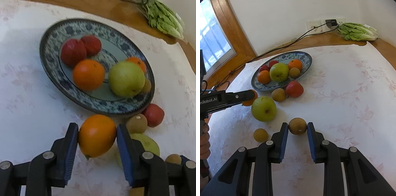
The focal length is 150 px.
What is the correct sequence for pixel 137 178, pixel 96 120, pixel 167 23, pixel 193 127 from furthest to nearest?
pixel 167 23 → pixel 193 127 → pixel 96 120 → pixel 137 178

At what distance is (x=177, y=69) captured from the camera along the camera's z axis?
1.060ft

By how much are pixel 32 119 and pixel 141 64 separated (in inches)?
6.34

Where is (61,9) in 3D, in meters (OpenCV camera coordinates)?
(-0.076, -0.184, 0.258)

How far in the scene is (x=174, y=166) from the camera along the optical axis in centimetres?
6.9

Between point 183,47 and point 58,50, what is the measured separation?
1.678 feet

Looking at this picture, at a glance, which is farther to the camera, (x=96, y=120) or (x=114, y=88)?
(x=114, y=88)

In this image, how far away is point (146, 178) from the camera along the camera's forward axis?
63mm

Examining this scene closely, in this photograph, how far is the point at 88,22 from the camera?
22.8 cm

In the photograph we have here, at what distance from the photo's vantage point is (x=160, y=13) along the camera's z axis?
417mm

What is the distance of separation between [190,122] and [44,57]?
0.279 meters

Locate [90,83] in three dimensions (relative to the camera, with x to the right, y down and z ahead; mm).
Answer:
(-8, -15, 150)

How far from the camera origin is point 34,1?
9.39 inches

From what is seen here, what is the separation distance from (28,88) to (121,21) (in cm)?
30.1

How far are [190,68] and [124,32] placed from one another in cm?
23.1

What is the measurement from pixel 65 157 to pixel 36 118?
75mm

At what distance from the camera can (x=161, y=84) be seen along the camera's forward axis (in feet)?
0.848

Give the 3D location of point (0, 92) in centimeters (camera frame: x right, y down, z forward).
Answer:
(-10.1, -0.5, 12.8)

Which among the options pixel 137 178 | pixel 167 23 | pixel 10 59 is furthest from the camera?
pixel 167 23

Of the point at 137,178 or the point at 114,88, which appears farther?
the point at 114,88

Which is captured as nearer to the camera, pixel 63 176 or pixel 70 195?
pixel 63 176

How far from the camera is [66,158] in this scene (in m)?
0.076

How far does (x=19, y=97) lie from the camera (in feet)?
0.447
